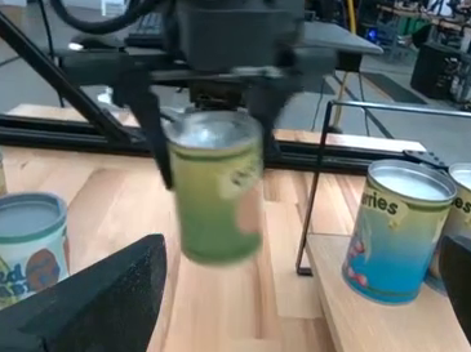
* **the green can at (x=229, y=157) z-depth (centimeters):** 25.3
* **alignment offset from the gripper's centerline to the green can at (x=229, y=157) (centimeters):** left: 3.6, down: 2.2
